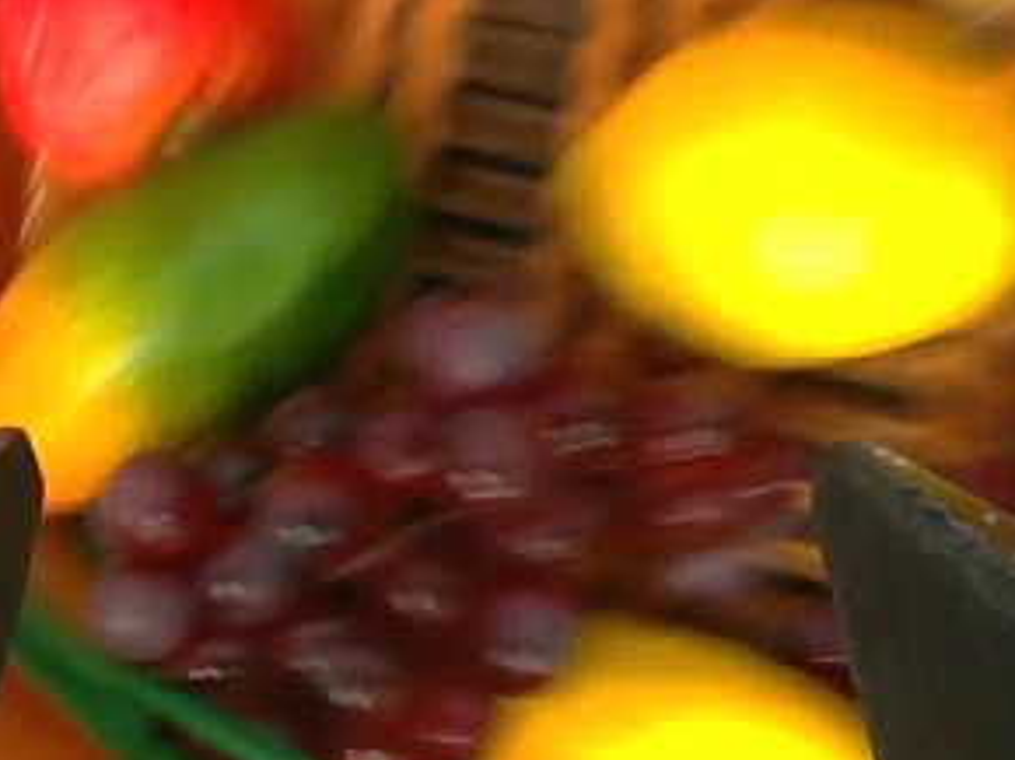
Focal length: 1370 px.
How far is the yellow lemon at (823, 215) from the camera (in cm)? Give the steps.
True size ≈ 6.6 cm
Edge pixels: (758, 19), (868, 351)
Apparent size = √((868 - 758)² + (351 - 19)²) = 350 px
Depth = focal length × true size / apparent size = 1370 × 6.6 / 350 = 25.8 cm
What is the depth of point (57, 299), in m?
0.287
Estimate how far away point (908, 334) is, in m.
0.250
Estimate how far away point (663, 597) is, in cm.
27.2
